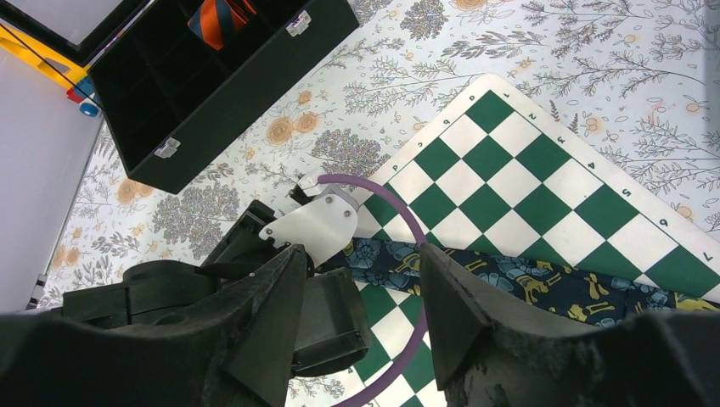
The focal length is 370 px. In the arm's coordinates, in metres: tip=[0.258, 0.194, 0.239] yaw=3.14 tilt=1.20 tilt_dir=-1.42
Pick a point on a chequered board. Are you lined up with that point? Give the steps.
Chequered board: pixel (511, 190)
Where the gripper would land if it went straight down: (452, 291)
Gap right in the picture: about 0.064 m
Gap up in the picture: about 0.094 m
Picture right, in the arm's axes = (cos(yaw), sin(yaw)) = (cos(3.14), sin(3.14)) = (-1.000, 0.002)
Picture up, in the arm's axes = (-sin(yaw), cos(yaw)) = (-0.002, -1.000)
Move = gap right * picture right + gap up * picture up = 0.064 * (-1.000, 0.002) + 0.094 * (-0.002, -1.000) = (-0.064, -0.094) m
Target = tip + move = (0.258, 0.194) + (-0.064, -0.094) = (0.194, 0.100) m
Length of the move = sqrt((-0.064)^2 + (-0.094)^2) = 0.114 m
Lined up (within 0.02 m)? 0.114 >= 0.02, so no
